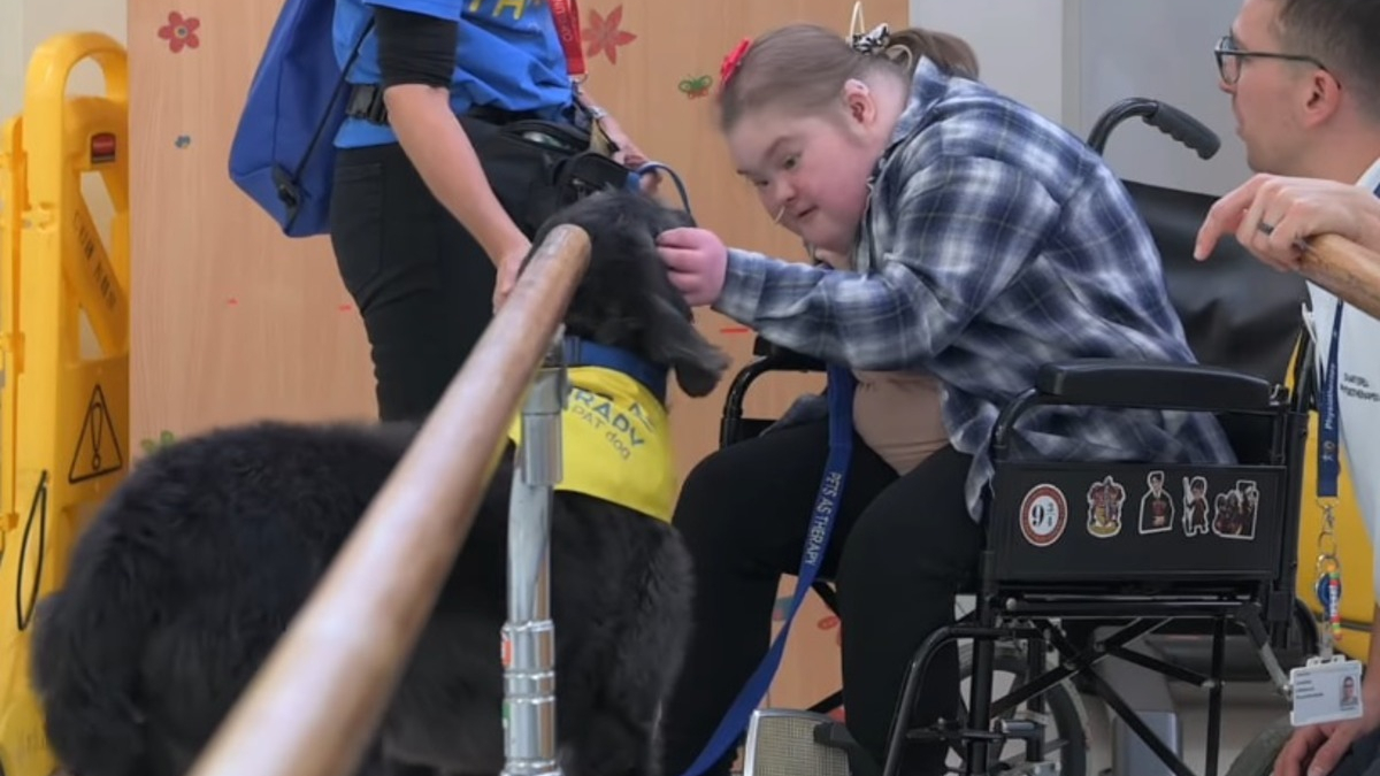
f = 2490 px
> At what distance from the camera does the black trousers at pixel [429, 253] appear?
281.4 centimeters from the camera.
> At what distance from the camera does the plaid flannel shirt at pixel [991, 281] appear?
264.5 centimeters from the camera.
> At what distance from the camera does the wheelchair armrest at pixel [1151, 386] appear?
255.5 centimeters from the camera.
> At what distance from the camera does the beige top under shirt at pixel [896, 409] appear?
283.4 centimeters from the camera.
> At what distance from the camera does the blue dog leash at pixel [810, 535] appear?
282.2 centimeters from the camera.
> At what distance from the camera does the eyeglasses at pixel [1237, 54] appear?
247.9 centimeters from the camera.
